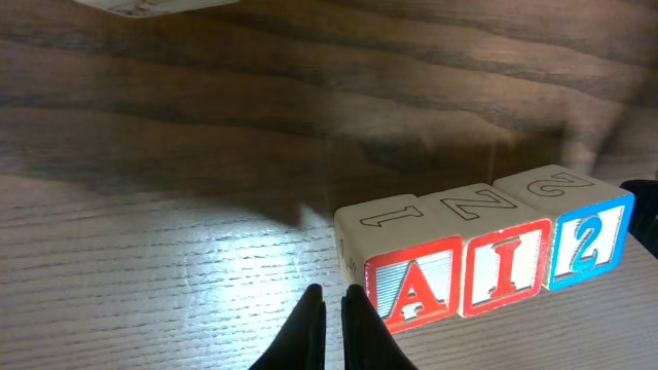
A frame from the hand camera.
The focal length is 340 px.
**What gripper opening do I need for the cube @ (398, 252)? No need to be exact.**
approximately 35 millimetres

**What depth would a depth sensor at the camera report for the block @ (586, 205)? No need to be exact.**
approximately 101 millimetres

